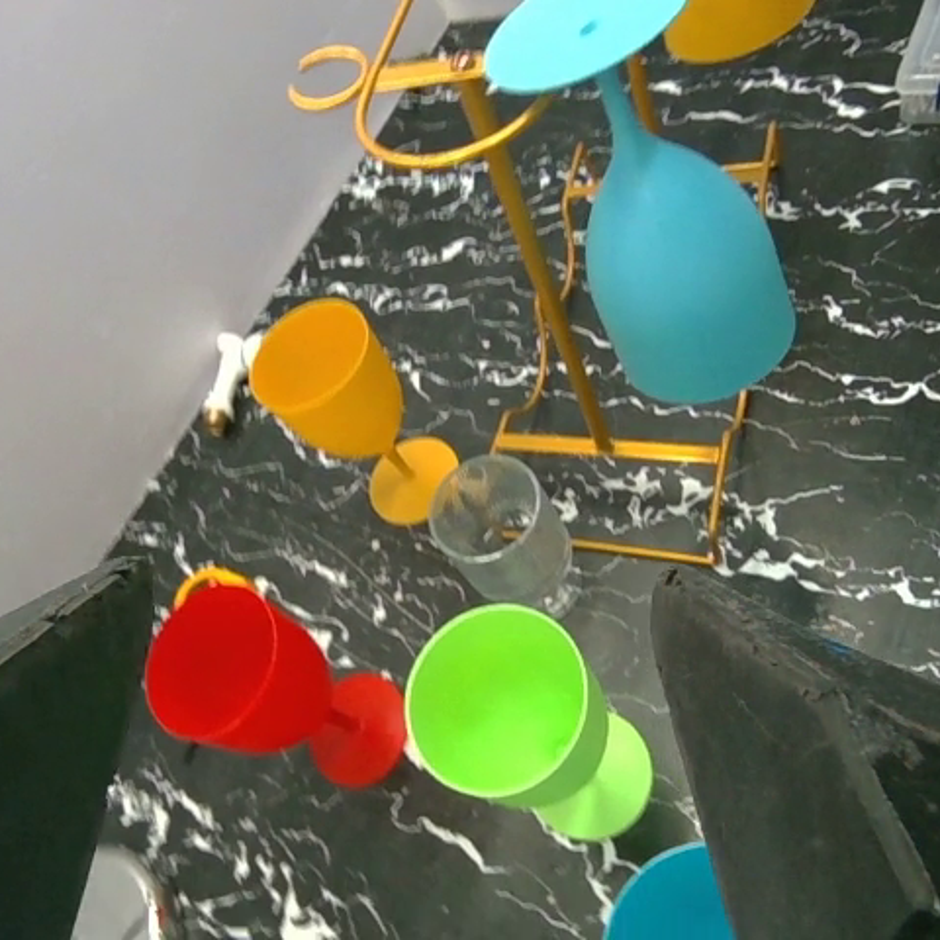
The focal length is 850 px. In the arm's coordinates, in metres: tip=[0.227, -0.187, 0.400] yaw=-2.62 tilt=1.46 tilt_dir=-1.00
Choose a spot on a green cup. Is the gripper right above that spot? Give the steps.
Green cup: pixel (516, 733)
Spot straight below the gripper: (688, 873)
Error right in the picture: about -0.064 m
Error up in the picture: about 0.057 m
Picture right, in the arm's axes = (cos(yaw), sin(yaw)) = (cos(-2.62), sin(-2.62)) = (-0.867, -0.498)
Picture up, in the arm's axes = (-sin(yaw), cos(yaw)) = (0.498, -0.867)
Move = error right * picture right + error up * picture up = -0.064 * (-0.867, -0.498) + 0.057 * (0.498, -0.867) = (0.084, -0.018) m
Target = tip + move = (0.227, -0.187) + (0.084, -0.018) = (0.311, -0.205) m
Length of the move = sqrt(0.084^2 + (-0.018)^2) = 0.086 m
Lined up (within 0.02 m)? 0.086 >= 0.02, so no
